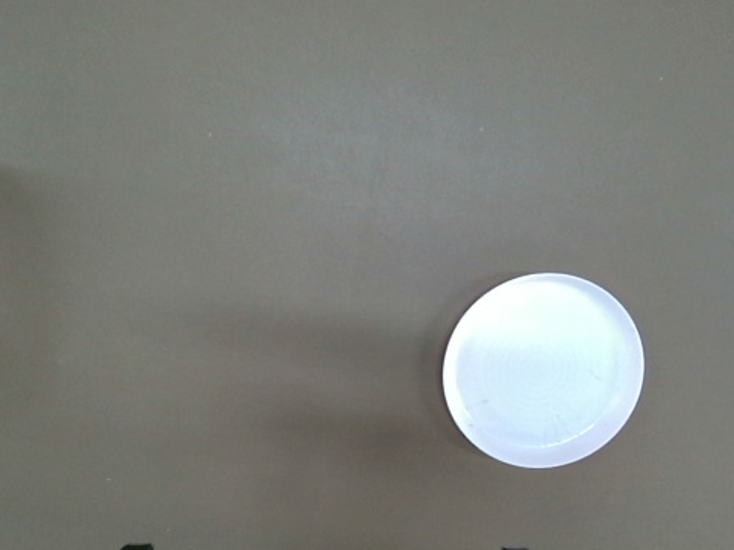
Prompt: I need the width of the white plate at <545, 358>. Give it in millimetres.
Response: 186 mm

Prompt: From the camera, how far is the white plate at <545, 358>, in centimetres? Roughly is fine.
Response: 55 cm

